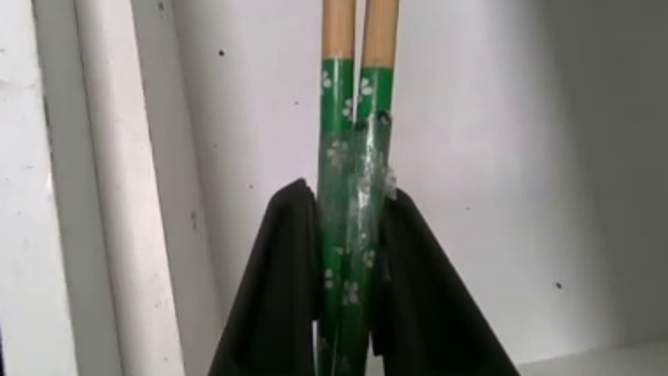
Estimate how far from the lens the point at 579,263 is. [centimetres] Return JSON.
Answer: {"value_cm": 29.2}
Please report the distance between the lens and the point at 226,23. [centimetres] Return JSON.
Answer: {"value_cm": 32.0}
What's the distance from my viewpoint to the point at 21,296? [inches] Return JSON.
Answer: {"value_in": 5.4}
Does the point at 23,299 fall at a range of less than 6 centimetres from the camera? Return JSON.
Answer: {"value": false}
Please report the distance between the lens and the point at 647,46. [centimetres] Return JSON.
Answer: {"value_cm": 31.0}
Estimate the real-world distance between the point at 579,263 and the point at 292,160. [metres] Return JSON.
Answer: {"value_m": 0.156}
